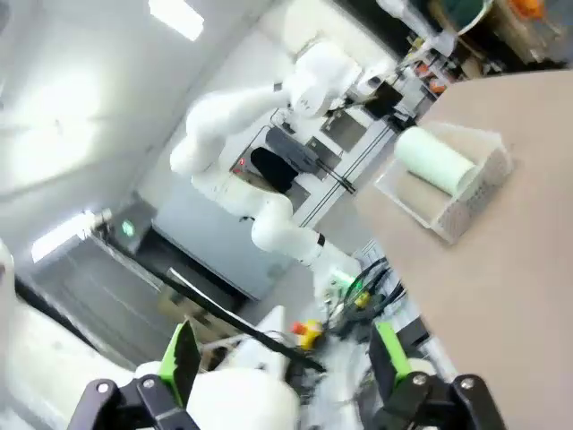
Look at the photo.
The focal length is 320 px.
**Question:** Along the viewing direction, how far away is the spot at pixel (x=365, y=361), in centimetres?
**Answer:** 75.1 centimetres

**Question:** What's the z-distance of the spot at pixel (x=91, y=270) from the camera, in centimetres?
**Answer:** 307.4 centimetres

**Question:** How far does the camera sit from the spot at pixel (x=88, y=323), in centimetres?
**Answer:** 269.7 centimetres

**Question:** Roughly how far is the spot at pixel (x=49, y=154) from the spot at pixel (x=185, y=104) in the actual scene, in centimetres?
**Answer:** 214.9 centimetres

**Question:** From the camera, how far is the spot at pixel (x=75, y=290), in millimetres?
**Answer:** 2803 millimetres

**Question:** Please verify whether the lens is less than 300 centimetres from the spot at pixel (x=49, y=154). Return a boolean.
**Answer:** true

